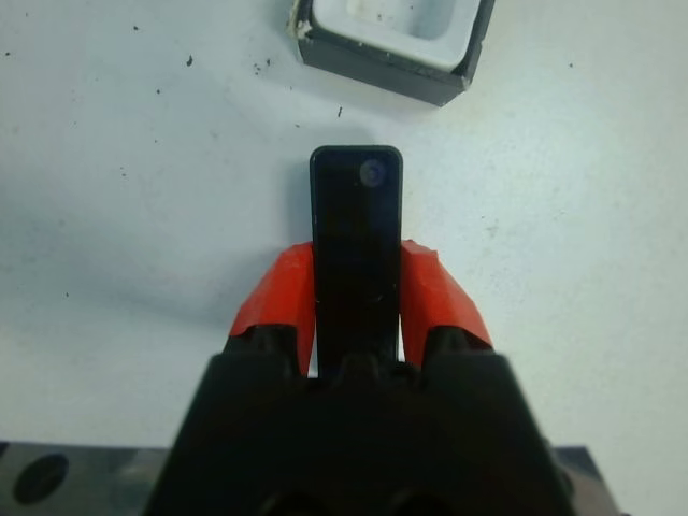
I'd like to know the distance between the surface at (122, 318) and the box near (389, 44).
About 0.125 m.
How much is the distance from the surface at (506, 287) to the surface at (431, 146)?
About 0.064 m.
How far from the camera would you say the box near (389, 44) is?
About 0.085 m.
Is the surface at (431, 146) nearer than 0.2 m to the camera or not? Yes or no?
Yes.
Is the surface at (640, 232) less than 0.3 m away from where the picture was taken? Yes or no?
Yes.
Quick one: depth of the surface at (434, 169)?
About 0.116 m.
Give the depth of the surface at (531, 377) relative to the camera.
About 0.146 m.
